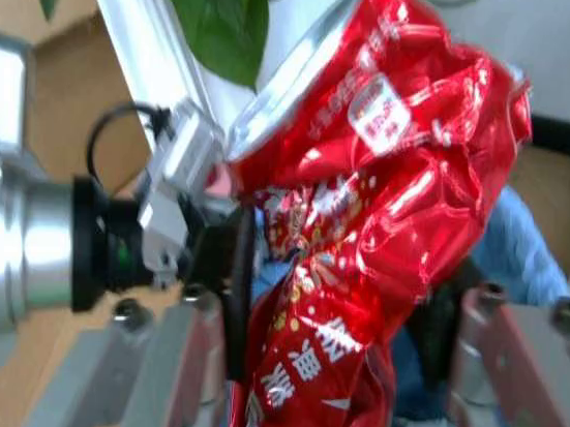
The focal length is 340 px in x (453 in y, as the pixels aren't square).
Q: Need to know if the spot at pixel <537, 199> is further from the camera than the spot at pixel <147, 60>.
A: Nope.
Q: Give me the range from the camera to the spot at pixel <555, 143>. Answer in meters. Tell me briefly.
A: It's 0.758 meters away.
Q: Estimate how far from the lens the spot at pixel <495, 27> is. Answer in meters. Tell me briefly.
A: 0.754 meters.
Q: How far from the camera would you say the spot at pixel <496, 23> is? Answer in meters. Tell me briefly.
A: The spot at pixel <496, 23> sits about 0.750 meters away.
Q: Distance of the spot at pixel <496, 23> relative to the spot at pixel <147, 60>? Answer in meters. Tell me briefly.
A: Approximately 0.855 meters.
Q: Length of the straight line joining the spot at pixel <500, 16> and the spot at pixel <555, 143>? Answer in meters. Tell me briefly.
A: My estimate is 0.253 meters.
